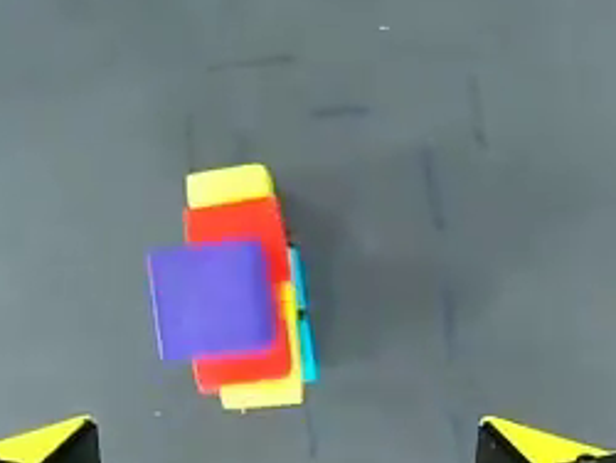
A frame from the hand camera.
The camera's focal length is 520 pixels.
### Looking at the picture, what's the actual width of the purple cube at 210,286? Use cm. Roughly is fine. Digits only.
3

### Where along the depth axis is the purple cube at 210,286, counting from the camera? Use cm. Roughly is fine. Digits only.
14

